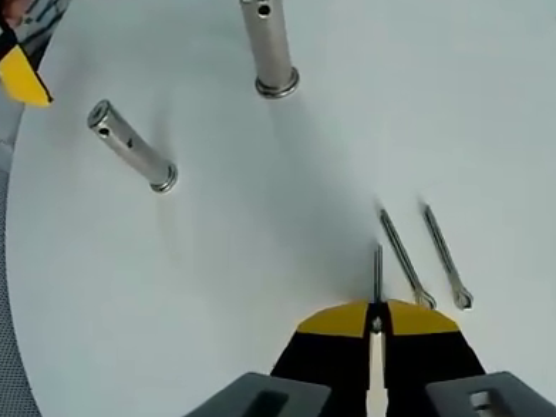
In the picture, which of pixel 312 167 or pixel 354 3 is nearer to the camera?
pixel 312 167

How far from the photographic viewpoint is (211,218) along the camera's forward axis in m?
0.15

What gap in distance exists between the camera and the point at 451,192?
0.434 ft

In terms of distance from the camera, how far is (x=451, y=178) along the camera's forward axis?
134 mm

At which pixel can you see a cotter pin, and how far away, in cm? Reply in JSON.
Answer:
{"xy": [374, 273], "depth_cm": 12.9}

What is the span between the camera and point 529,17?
15.9 cm

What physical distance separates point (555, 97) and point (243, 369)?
0.26 meters

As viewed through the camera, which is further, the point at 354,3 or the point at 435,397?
the point at 354,3

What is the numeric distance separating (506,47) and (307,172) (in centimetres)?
18.2

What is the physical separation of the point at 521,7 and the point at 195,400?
0.39m

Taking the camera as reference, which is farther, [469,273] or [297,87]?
[297,87]

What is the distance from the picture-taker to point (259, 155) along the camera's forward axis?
0.522ft

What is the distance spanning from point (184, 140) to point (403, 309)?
0.15 meters

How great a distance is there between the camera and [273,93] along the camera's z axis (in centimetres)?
16.8

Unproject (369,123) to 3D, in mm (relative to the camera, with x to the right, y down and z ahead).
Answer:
(49, -46, 153)

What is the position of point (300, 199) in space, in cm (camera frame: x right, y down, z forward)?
(1.1, -0.4, 14.7)

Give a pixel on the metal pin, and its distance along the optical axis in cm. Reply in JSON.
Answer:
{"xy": [132, 145], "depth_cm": 12.7}

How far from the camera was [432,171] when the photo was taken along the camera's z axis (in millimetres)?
138

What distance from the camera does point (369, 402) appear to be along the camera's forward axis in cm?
11.2
